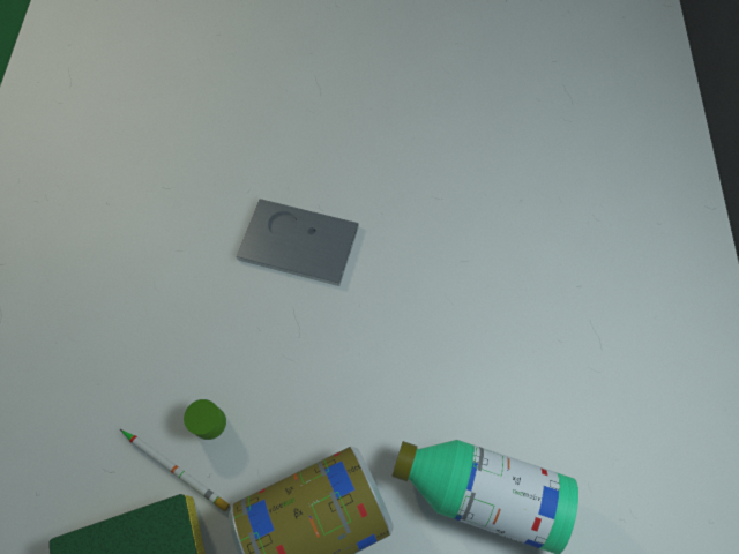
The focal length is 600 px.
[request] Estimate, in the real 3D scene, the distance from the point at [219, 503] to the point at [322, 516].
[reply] 0.113 m.
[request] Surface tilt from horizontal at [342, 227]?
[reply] 0 deg.
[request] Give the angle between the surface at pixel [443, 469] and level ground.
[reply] 32 deg.
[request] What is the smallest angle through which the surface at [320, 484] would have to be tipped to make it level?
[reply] 29 deg.
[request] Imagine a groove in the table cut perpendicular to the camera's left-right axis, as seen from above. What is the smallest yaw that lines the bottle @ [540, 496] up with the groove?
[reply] 73 deg.
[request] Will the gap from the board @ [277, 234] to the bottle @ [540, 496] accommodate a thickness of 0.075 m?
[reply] Yes.
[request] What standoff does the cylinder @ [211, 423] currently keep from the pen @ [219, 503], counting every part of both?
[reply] 0.029 m.
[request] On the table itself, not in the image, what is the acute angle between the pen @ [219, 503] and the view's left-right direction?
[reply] 33 deg.
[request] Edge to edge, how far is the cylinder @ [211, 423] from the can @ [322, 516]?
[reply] 0.063 m.
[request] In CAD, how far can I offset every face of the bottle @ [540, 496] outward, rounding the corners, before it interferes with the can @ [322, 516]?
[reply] 0.016 m.
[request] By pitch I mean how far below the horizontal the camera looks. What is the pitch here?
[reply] 67 deg.
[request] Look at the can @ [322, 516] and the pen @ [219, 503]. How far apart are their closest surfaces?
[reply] 0.018 m.
